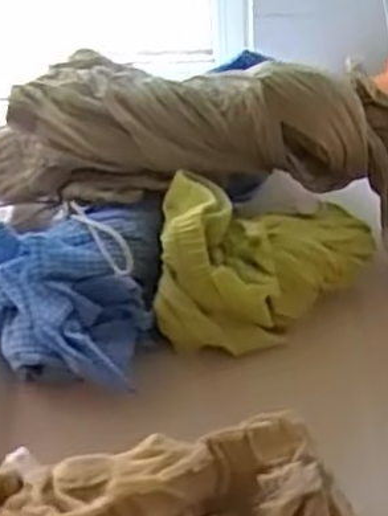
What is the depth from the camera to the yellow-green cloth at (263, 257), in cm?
51.9
